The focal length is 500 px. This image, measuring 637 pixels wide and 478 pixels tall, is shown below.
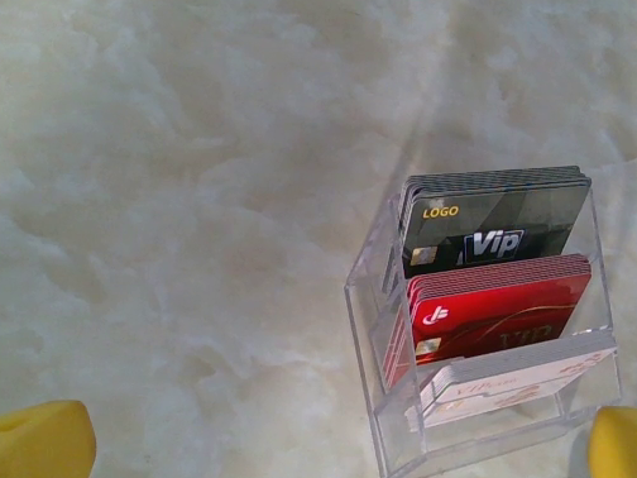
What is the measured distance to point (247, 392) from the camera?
218mm

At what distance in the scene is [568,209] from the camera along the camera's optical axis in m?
0.21

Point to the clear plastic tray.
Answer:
(484, 453)

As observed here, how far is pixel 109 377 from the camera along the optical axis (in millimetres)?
206

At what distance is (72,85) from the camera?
23.7 centimetres

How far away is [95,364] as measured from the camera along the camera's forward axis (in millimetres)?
206

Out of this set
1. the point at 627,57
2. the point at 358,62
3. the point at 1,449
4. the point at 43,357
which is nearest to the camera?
the point at 1,449

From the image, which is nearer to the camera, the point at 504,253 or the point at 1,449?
the point at 1,449

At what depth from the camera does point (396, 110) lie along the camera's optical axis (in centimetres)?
28.2

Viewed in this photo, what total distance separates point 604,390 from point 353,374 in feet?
0.48

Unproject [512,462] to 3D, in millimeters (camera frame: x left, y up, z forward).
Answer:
(-97, -111, 240)

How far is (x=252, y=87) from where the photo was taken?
10.31 inches

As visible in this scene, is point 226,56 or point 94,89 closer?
point 94,89

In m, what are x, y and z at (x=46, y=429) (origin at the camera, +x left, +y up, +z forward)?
(0.045, -0.031, 0.082)

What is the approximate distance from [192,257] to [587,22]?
12.67 inches

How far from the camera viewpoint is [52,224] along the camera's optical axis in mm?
217

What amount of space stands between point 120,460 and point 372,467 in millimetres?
107

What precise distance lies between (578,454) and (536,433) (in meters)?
0.03
